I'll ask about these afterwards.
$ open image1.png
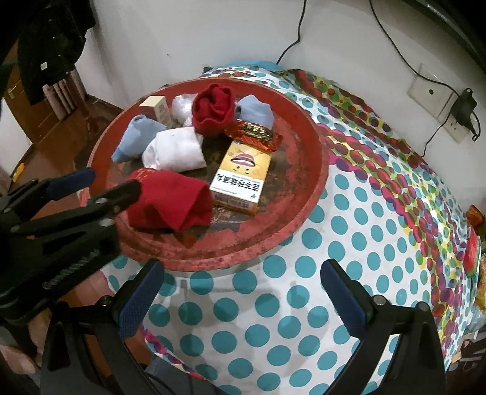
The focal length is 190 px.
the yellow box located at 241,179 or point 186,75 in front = yellow box located at 241,179
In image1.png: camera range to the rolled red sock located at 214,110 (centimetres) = 18.4
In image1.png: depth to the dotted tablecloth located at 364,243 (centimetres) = 19.5
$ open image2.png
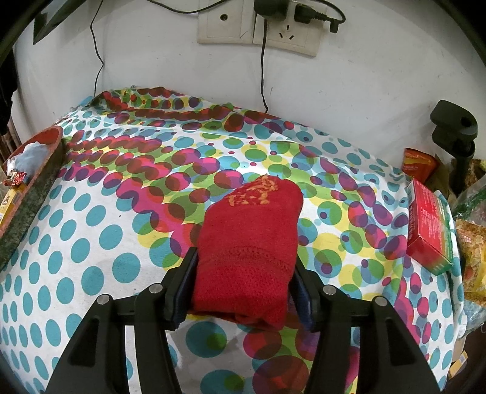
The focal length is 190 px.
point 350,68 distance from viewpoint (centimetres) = 16.2
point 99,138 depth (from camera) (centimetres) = 21.7
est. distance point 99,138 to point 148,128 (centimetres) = 8.9
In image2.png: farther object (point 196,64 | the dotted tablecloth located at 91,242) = point 196,64
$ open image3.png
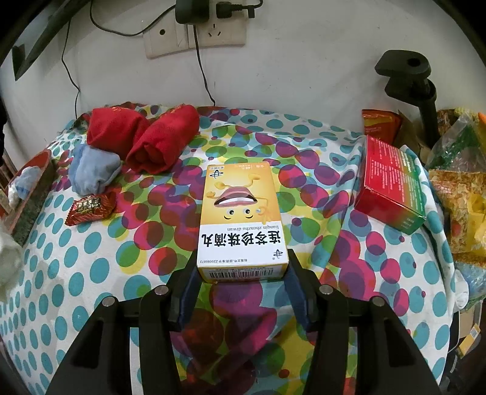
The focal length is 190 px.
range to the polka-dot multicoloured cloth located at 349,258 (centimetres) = 12.2
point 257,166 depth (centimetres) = 14.4
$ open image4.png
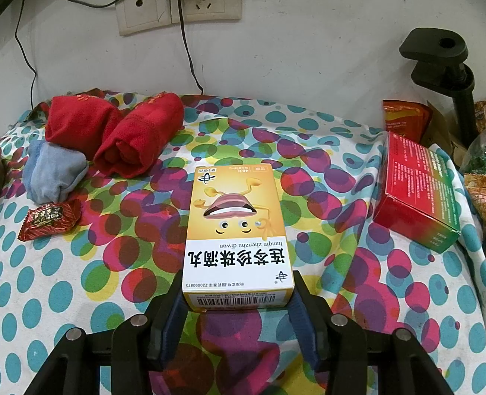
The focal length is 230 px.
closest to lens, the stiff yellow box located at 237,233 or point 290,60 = stiff yellow box located at 237,233
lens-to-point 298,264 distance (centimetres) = 13.1
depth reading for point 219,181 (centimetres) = 13.8
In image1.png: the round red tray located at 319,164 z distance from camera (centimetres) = 20.5
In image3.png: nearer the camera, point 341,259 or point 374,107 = point 341,259
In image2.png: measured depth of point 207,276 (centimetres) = 8.1
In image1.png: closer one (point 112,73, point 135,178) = point 135,178
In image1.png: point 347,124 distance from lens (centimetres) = 30.0
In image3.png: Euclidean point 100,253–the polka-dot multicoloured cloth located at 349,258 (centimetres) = 20.9
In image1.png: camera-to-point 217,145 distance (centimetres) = 25.2
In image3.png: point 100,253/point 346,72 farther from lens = point 346,72
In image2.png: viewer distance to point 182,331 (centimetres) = 9.2
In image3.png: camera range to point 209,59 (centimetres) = 21.4
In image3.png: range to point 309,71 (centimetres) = 20.1
